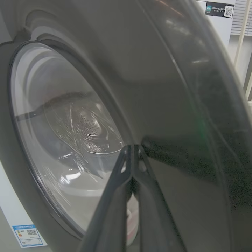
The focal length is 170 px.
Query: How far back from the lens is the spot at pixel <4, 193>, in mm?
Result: 457
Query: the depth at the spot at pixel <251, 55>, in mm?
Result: 1312
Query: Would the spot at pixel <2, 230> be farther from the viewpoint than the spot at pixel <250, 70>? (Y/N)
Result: N
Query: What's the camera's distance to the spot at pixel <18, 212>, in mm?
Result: 491
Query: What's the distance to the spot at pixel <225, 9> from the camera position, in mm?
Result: 342
